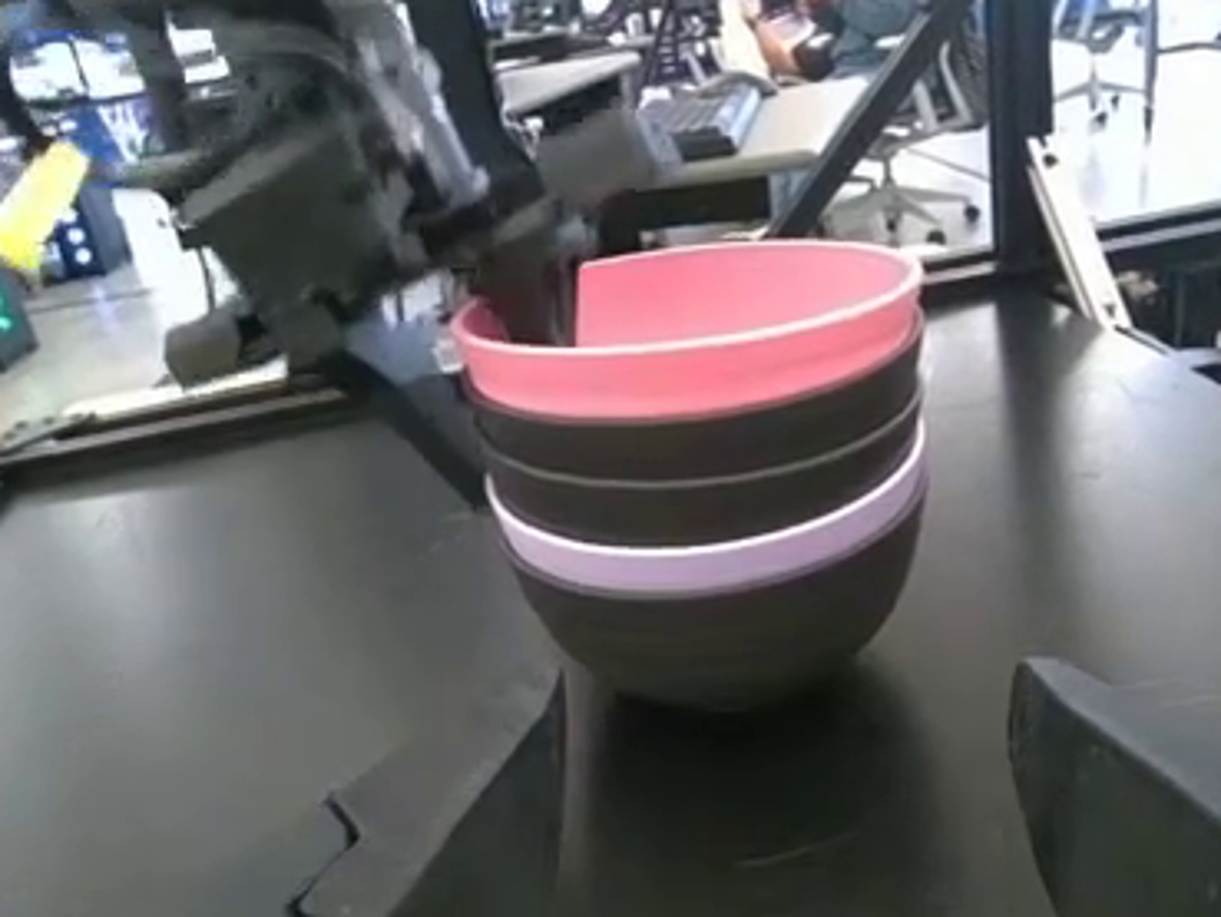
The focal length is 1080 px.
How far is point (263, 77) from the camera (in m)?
0.290
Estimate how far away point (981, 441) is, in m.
0.551
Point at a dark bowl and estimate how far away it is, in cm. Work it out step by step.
Location: (729, 441)
Opposite edges: (494, 447), (914, 394)
Size in pixels = sqrt((914 - 494)^2 + (447 - 394)^2) = 423 px
Actual size ≈ 12.3 cm
Depth = focal length * actual size / size in pixels = 1080 * 12.3 / 423 = 31.4 cm
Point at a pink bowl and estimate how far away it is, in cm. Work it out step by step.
Location: (742, 355)
Opposite edges: (465, 359), (914, 303)
Size in pixels = sqrt((914 - 465)^2 + (359 - 303)^2) = 452 px
Actual size ≈ 12.8 cm
Depth = focal length * actual size / size in pixels = 1080 * 12.8 / 452 = 30.6 cm
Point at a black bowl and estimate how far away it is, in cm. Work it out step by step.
Location: (590, 508)
Opposite edges: (503, 504), (901, 461)
Size in pixels = sqrt((901 - 503)^2 + (504 - 461)^2) = 400 px
Actual size ≈ 11.8 cm
Depth = focal length * actual size / size in pixels = 1080 * 11.8 / 400 = 31.9 cm
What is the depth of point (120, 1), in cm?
25.6
